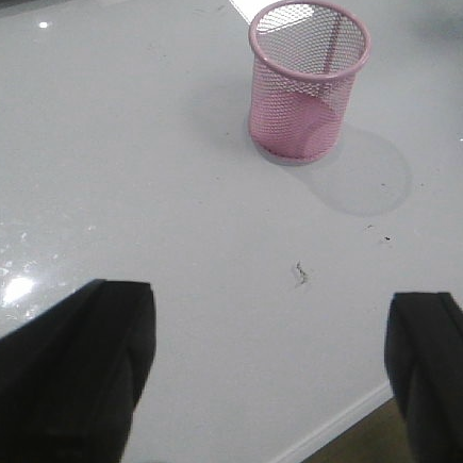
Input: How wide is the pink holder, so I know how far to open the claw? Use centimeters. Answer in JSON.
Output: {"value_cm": 7.4}
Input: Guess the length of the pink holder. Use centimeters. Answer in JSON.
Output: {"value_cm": 12.4}
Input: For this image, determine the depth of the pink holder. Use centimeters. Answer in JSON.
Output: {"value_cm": 42.8}
